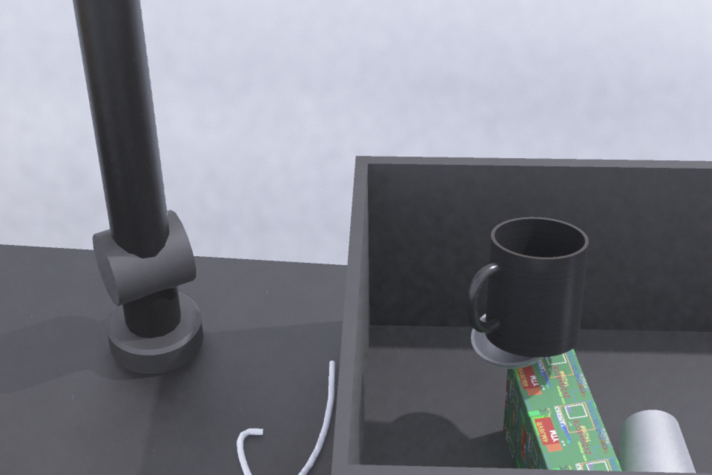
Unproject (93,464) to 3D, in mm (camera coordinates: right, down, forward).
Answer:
(-255, 220, 1393)

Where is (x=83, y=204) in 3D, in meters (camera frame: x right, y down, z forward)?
(-0.371, -0.045, 1.956)

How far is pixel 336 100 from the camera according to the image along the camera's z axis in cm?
179.7

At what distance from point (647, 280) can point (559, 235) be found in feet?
0.651

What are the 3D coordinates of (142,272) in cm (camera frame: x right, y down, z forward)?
(-20.8, 3.4, 140.3)

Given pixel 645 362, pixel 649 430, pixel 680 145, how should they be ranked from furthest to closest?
1. pixel 680 145
2. pixel 645 362
3. pixel 649 430

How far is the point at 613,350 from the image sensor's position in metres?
1.493

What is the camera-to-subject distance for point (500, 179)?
4.566 ft

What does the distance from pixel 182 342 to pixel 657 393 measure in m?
0.484

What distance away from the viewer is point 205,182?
1.906 metres

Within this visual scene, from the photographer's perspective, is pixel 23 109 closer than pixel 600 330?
No

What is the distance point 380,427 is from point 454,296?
0.167 meters

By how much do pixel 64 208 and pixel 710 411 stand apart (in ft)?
3.108

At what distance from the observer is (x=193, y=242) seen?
6.492 ft

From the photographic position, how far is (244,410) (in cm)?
144.2

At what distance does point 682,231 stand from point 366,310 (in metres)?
0.323

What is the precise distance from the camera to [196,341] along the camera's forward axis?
1490mm

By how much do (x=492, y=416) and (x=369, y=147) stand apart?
0.519 m

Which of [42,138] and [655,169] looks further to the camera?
[42,138]

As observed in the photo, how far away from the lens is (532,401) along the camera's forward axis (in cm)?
130.3

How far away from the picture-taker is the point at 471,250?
1.453 metres

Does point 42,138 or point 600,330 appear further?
point 42,138

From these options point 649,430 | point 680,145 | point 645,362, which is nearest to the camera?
point 649,430
